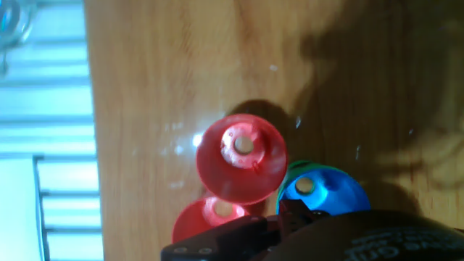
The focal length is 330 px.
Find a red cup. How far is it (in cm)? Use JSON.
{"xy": [242, 174], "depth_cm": 34.7}
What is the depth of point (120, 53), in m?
0.369
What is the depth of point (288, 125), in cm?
36.8
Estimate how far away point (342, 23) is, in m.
0.357
